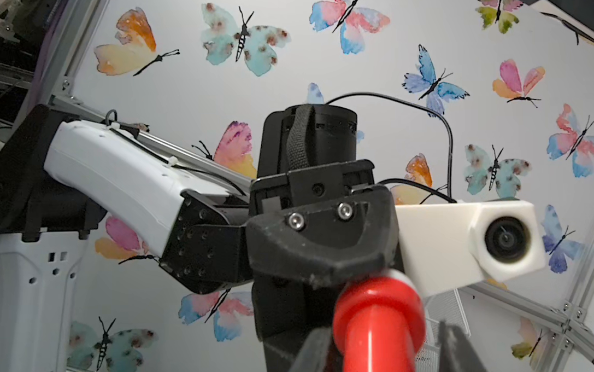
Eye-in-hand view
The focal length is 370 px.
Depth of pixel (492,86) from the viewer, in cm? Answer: It's about 66.8cm away.
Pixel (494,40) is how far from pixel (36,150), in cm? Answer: I'd say 71.9cm.
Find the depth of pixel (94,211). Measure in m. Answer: Depth: 0.427m.
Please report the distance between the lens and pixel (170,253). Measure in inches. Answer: 10.6in.
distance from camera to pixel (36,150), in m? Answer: Its depth is about 0.371m.
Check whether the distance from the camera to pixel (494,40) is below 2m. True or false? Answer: True.
